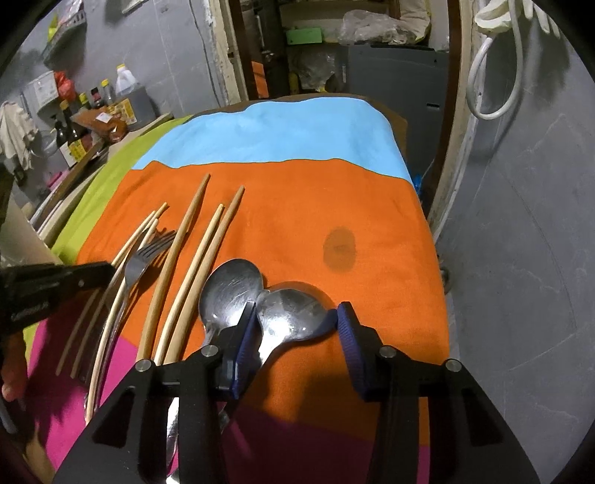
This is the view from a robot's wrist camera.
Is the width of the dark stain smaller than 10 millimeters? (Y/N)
N
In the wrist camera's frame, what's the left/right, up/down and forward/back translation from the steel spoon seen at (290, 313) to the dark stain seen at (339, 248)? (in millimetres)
Right by 30 millimeters; up by 30 millimeters; forward by 37 millimeters
